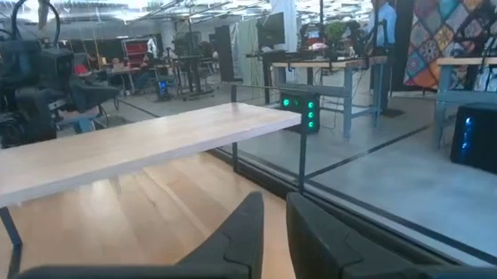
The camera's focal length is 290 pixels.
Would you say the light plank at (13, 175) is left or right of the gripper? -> left
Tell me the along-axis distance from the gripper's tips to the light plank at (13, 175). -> 17.8 centimetres
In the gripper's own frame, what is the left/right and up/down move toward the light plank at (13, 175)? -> left 25.6 centimetres, down 6.3 centimetres
